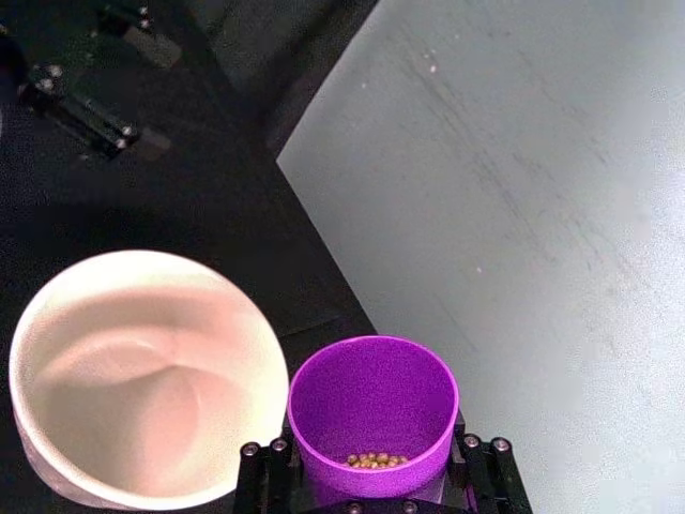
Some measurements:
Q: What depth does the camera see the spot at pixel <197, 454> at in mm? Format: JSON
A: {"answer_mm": 247}
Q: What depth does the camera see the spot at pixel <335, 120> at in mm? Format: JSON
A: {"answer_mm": 856}
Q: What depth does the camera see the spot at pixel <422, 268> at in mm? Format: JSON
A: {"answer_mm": 759}
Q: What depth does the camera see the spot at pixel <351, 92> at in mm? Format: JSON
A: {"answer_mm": 829}
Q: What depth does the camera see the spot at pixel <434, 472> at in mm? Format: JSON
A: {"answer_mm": 125}
